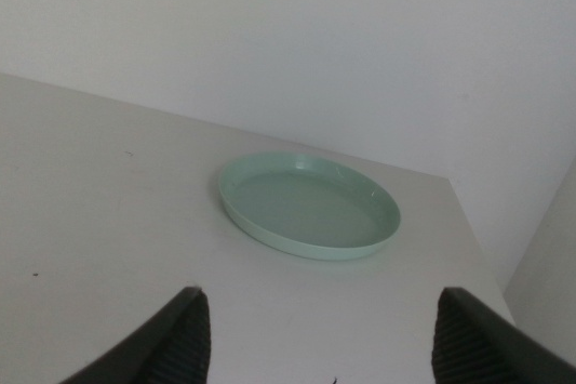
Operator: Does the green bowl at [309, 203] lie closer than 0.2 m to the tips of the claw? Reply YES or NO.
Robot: NO
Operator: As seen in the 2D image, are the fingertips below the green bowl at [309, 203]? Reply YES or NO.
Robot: YES
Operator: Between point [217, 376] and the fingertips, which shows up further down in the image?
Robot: point [217, 376]
